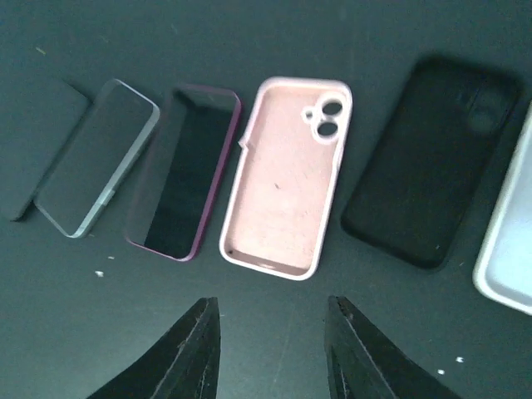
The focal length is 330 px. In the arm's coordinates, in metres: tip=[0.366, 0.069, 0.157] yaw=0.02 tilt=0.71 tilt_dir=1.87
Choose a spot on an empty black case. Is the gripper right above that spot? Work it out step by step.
Empty black case: pixel (432, 158)
Going straight down, the gripper lands at: (318, 290)
Offset right in the picture ≈ 0.083 m
Offset up in the picture ≈ 0.090 m
Picture right, in the arm's axes = (cos(yaw), sin(yaw)) = (cos(0.02), sin(0.02)) = (1.000, 0.020)
Picture up, in the arm's axes = (-sin(yaw), cos(yaw)) = (-0.020, 1.000)
Move = offset right * picture right + offset up * picture up = 0.083 * (1.000, 0.020) + 0.090 * (-0.020, 1.000) = (0.081, 0.092) m
New position = tip + move = (0.366, 0.069) + (0.081, 0.092) = (0.447, 0.161) m
Distance to move = sqrt(0.081^2 + 0.092^2) = 0.123 m
Lined up (within 0.02 m)? 0.123 >= 0.02, so no
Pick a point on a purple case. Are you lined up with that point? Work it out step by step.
Purple case: pixel (185, 185)
Going straight down, the gripper lands at: (318, 290)
Offset right in the picture ≈ -0.106 m
Offset up in the picture ≈ 0.084 m
Picture right, in the arm's axes = (cos(yaw), sin(yaw)) = (cos(0.02), sin(0.02)) = (1.000, 0.020)
Picture up, in the arm's axes = (-sin(yaw), cos(yaw)) = (-0.020, 1.000)
Move = offset right * picture right + offset up * picture up = -0.106 * (1.000, 0.020) + 0.084 * (-0.020, 1.000) = (-0.108, 0.082) m
New position = tip + move = (0.366, 0.069) + (-0.108, 0.082) = (0.258, 0.151) m
Distance to move = sqrt((-0.108)^2 + 0.082^2) = 0.136 m
Lined up (within 0.02 m)? 0.136 >= 0.02, so no
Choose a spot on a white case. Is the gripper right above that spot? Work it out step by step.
White case: pixel (507, 258)
Going straight down, the gripper lands at: (318, 290)
Offset right in the picture ≈ 0.118 m
Offset up in the picture ≈ 0.021 m
Picture right, in the arm's axes = (cos(yaw), sin(yaw)) = (cos(0.02), sin(0.02)) = (1.000, 0.020)
Picture up, in the arm's axes = (-sin(yaw), cos(yaw)) = (-0.020, 1.000)
Move = offset right * picture right + offset up * picture up = 0.118 * (1.000, 0.020) + 0.021 * (-0.020, 1.000) = (0.118, 0.023) m
New position = tip + move = (0.366, 0.069) + (0.118, 0.023) = (0.484, 0.092) m
Distance to move = sqrt(0.118^2 + 0.023^2) = 0.120 m
Lined up (within 0.02 m)? 0.120 >= 0.02, so no
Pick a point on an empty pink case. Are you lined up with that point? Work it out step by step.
Empty pink case: pixel (288, 174)
Going straight down, the gripper lands at: (318, 290)
Offset right in the picture ≈ -0.020 m
Offset up in the picture ≈ 0.087 m
Picture right, in the arm's axes = (cos(yaw), sin(yaw)) = (cos(0.02), sin(0.02)) = (1.000, 0.020)
Picture up, in the arm's axes = (-sin(yaw), cos(yaw)) = (-0.020, 1.000)
Move = offset right * picture right + offset up * picture up = -0.020 * (1.000, 0.020) + 0.087 * (-0.020, 1.000) = (-0.022, 0.087) m
New position = tip + move = (0.366, 0.069) + (-0.022, 0.087) = (0.344, 0.156) m
Distance to move = sqrt((-0.022)^2 + 0.087^2) = 0.090 m
Lined up (within 0.02 m)? 0.090 >= 0.02, so no
